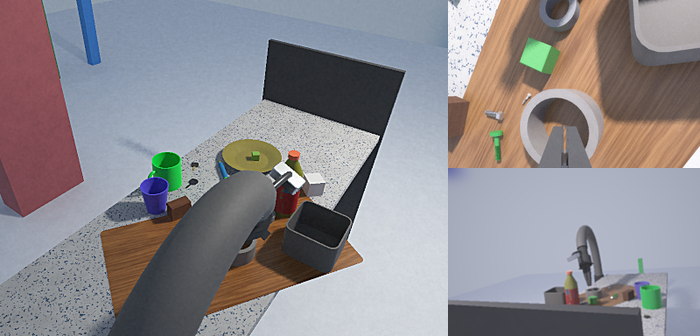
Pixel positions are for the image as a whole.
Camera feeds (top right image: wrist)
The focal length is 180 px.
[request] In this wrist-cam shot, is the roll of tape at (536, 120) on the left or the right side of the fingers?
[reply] Left.
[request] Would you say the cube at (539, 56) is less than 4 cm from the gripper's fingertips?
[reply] no
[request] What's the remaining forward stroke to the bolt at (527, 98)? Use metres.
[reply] About 0.094 m.
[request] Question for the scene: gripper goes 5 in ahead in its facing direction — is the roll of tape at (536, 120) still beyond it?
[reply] no
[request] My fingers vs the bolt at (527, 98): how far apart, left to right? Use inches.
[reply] Roughly 2.2 in left for the bolt at (527, 98).
